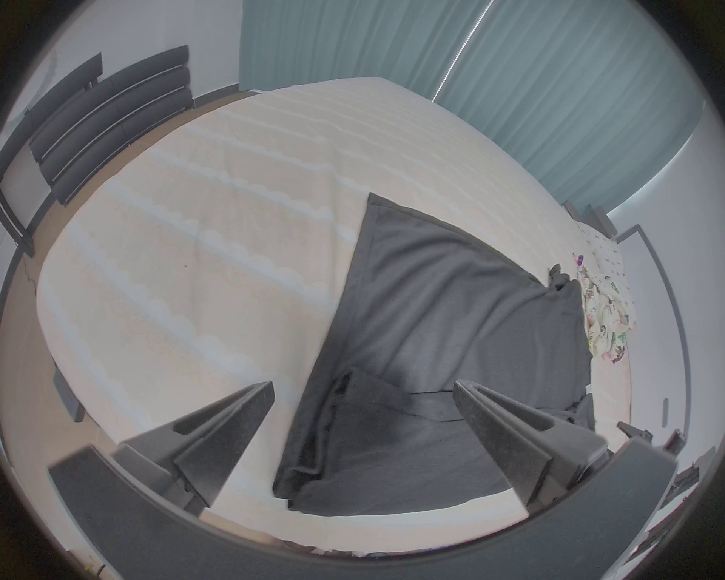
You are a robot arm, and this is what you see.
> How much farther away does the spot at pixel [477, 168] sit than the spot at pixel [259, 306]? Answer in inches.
11.2 inches.
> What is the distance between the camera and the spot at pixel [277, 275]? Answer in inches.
6.2 inches.
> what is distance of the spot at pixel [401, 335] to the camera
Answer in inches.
6.5 inches.
